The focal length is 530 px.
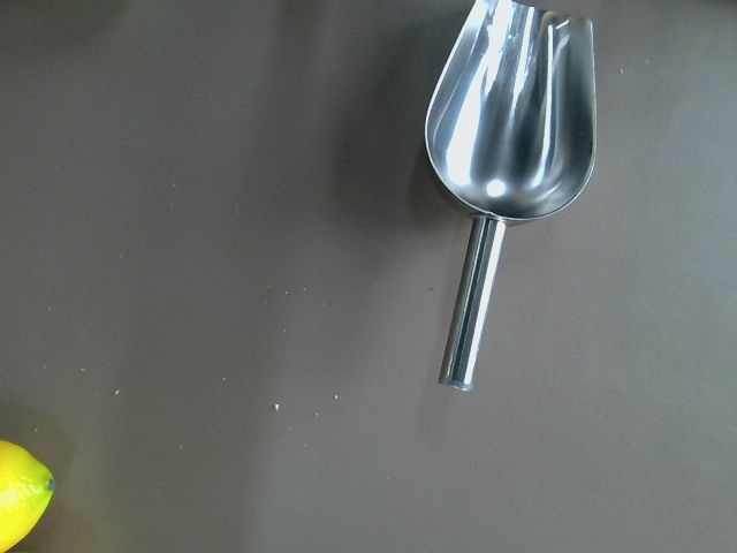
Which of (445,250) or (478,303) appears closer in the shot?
(478,303)

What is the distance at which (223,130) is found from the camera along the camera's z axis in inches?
12.92

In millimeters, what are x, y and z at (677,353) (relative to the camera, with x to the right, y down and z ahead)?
(201, 51, 348)

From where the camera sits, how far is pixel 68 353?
326mm

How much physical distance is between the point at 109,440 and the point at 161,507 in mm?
53

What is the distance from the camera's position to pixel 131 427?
330 millimetres

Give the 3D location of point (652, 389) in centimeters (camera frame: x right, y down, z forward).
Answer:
(18.4, 7.5, 34.8)

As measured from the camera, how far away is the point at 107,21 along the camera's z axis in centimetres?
32.3

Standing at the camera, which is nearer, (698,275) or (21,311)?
(21,311)

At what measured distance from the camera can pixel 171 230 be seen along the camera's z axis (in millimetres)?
328

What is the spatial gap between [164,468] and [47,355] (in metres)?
0.099

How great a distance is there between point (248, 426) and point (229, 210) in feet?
0.445

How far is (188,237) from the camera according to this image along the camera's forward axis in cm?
32.9

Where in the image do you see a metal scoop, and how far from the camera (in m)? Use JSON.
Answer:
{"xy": [514, 127], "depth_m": 0.313}

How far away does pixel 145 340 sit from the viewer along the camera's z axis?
329 mm

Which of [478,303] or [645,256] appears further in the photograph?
[645,256]

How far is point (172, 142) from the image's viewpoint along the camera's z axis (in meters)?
0.327

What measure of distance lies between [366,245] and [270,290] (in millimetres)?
67
